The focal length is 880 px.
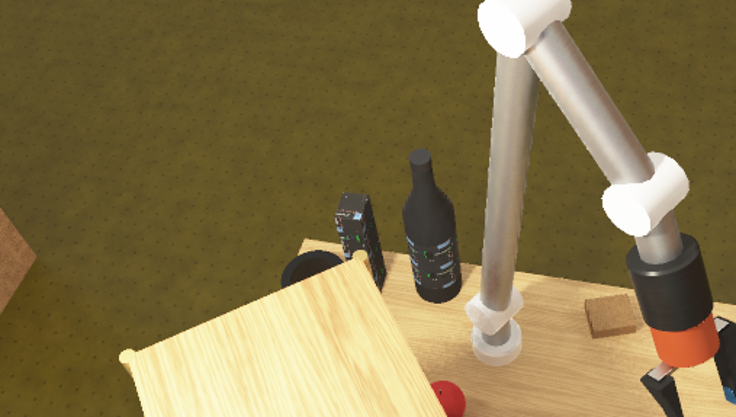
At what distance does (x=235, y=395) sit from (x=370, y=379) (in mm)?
123

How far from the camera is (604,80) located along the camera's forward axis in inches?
111.71

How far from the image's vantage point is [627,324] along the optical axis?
1.295m

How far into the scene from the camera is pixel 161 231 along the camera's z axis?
2.699m

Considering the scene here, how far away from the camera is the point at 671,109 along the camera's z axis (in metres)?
2.714

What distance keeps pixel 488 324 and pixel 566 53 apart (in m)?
0.528

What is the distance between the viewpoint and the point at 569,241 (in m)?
2.450

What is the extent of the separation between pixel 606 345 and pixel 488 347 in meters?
0.181

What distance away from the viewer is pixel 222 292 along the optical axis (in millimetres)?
2518

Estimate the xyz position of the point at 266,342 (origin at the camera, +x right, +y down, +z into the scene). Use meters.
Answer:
(-0.095, 0.126, 0.835)

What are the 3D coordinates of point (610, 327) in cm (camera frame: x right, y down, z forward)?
(36.2, 17.8, 129.7)

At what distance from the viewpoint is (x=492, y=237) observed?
1074 mm

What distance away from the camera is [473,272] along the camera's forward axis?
1.428m

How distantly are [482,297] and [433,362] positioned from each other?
177 mm
